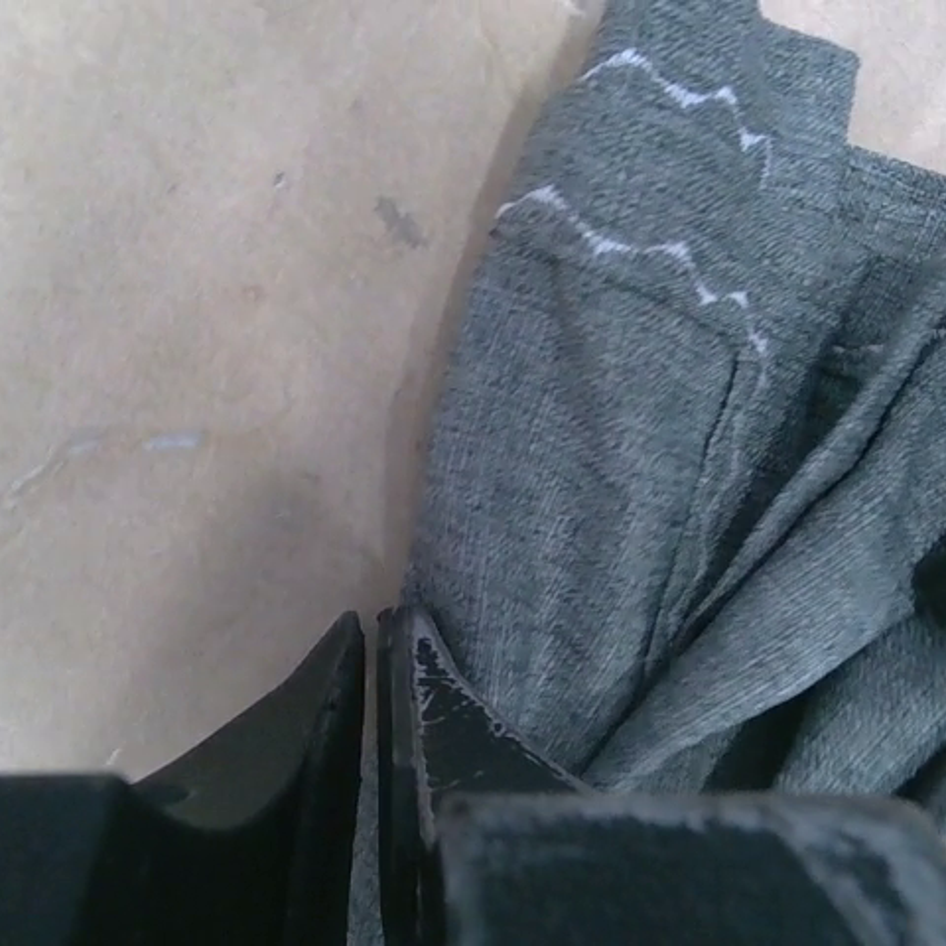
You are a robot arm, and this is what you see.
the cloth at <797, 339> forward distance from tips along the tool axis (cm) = 4.4
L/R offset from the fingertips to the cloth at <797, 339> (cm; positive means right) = 7.6
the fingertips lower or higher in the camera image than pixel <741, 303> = lower
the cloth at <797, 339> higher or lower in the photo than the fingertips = higher
